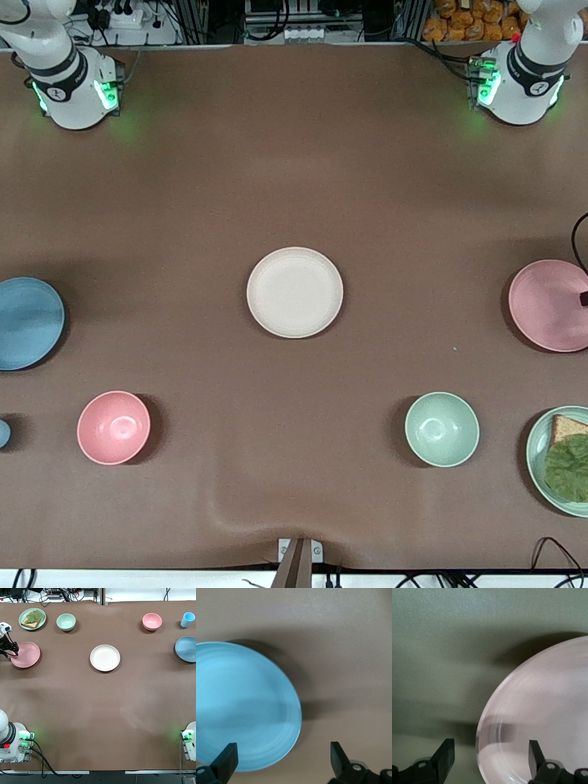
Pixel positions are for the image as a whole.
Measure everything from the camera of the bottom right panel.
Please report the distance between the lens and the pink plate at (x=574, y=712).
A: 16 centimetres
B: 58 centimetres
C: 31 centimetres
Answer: A
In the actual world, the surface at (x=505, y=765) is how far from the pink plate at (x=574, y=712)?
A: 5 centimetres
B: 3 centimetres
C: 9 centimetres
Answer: C
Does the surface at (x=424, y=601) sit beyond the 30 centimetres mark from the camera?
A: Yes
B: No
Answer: B
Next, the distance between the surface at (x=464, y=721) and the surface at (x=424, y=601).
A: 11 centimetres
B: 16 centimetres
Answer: A
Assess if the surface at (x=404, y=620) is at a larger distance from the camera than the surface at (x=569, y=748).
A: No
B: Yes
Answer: A
